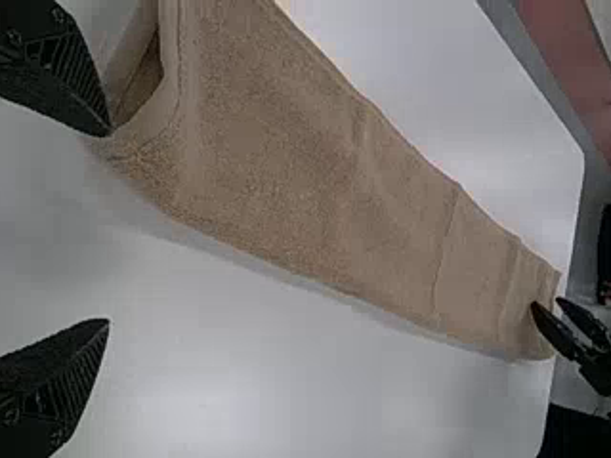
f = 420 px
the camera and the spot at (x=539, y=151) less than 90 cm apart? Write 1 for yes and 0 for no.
1
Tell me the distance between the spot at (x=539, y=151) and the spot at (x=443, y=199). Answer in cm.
Approximately 34.0 cm.
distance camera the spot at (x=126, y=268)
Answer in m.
Maybe 0.237 m.
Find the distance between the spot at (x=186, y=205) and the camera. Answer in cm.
Close to 25.5 cm.
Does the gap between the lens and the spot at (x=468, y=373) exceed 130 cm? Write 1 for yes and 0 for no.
0
